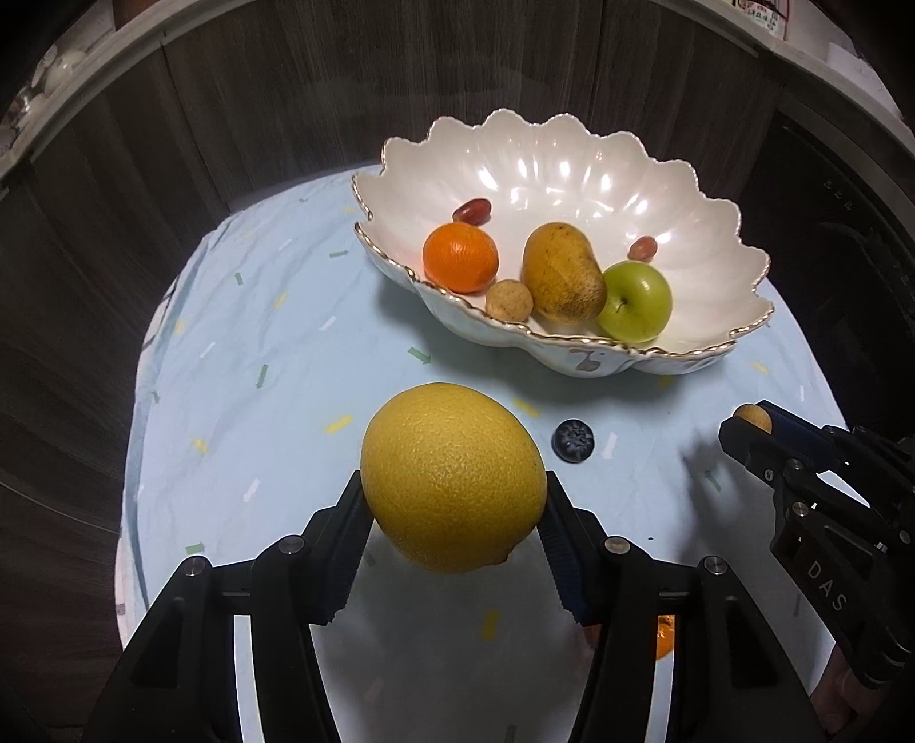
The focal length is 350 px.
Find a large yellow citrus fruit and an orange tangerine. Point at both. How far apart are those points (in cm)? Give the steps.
Large yellow citrus fruit: pixel (452, 470), depth: about 8.6 cm
Orange tangerine: pixel (458, 254), depth: about 18.8 cm
Offset across the image: about 9.6 cm
Depth offset = 18.8 - 8.6 = 10.2 cm
Distance = sqrt(offset across the image^2 + depth offset^2) = sqrt(9.6^2 + 10.2^2) = 14.0 cm
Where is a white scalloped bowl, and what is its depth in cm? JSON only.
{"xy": [554, 171], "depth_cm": 26.8}
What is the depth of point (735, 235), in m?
0.181
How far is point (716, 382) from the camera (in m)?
0.185
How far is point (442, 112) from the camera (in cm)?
38.2
